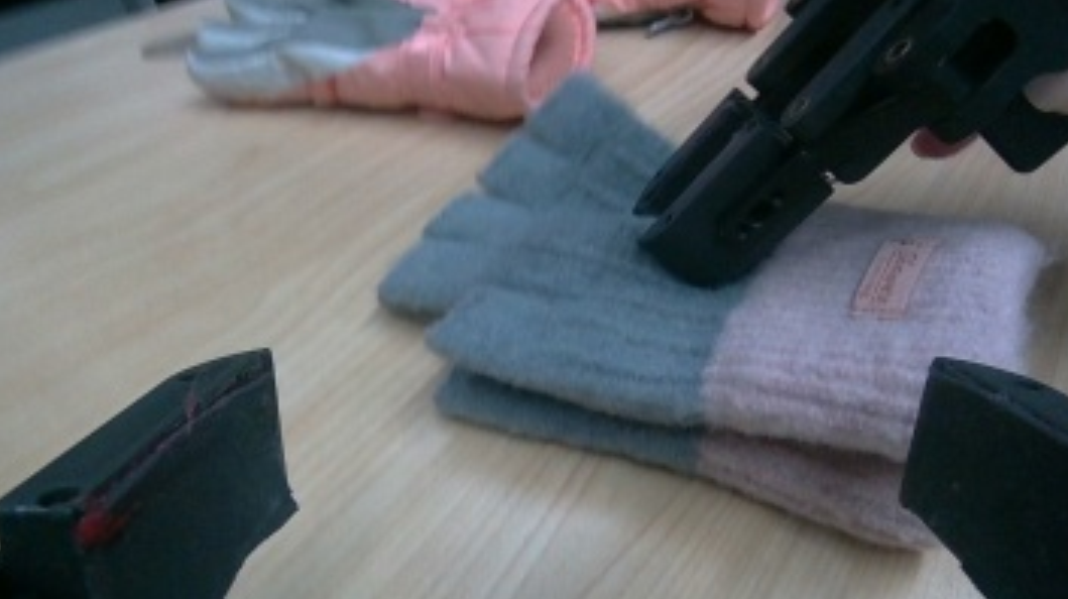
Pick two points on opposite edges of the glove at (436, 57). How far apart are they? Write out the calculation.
Actual span ≈ 19.2 cm
Endpoints: (189, 57), (591, 57)
Span in the image = 591 - 189 = 402 px
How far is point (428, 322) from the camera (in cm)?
19.5
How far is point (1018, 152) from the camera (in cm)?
14.8
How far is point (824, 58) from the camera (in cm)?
16.4
